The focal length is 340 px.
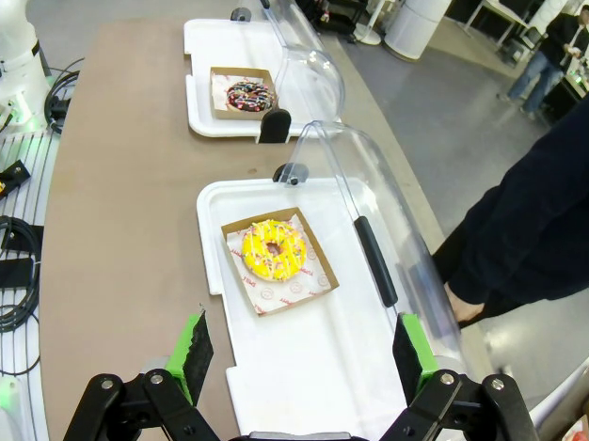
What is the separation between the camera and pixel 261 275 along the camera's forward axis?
1.518ft

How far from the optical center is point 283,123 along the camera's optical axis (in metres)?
0.60

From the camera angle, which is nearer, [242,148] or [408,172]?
[242,148]

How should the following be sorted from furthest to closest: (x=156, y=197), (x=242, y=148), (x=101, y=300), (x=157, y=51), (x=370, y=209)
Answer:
(x=157, y=51)
(x=242, y=148)
(x=156, y=197)
(x=101, y=300)
(x=370, y=209)

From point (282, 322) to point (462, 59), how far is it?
14.463ft

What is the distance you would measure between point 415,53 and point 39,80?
10.484ft

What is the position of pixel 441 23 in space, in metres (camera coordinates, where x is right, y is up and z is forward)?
(2.316, 3.132, 4.400)

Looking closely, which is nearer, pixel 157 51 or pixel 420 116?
pixel 157 51

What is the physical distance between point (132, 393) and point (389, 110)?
2620 mm

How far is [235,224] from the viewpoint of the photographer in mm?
486

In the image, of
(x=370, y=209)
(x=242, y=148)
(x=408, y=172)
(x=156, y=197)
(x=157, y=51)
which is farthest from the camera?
(x=408, y=172)

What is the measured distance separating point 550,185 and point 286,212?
40.4 centimetres

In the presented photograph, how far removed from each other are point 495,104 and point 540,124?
39.34 inches

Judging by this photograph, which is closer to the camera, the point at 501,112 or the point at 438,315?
the point at 438,315

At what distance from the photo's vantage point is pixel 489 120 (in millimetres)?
2933

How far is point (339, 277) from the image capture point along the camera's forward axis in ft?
1.69

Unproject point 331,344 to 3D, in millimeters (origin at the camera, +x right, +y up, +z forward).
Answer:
(52, -174, 456)

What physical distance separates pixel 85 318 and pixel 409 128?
2.45 meters

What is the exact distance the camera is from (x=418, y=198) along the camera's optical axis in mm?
2025

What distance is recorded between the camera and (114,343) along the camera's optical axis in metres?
0.38

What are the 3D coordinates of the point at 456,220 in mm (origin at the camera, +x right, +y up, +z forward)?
(1053, 4, 2045)

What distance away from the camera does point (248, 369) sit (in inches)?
15.95

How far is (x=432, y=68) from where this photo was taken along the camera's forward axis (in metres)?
3.14
